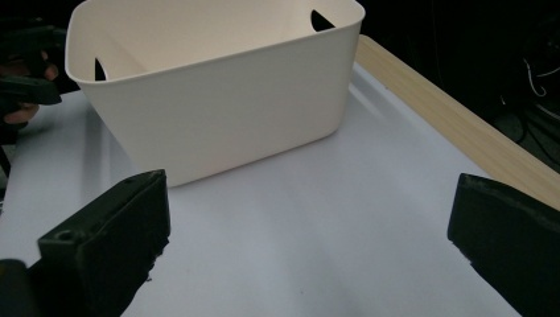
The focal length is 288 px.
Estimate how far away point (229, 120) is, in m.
0.270
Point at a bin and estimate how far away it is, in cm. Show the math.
Pixel: (225, 126)
Opposite edges: (85, 93), (346, 93)
Span in pixels = 346 - 85 = 261 px
Physical span ≈ 23.9 cm
Distance from the camera = focal length · physical span / span in pixels = 288 · 23.9 / 261 = 26.4 cm
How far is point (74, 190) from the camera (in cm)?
32.4
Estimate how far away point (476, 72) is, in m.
1.165
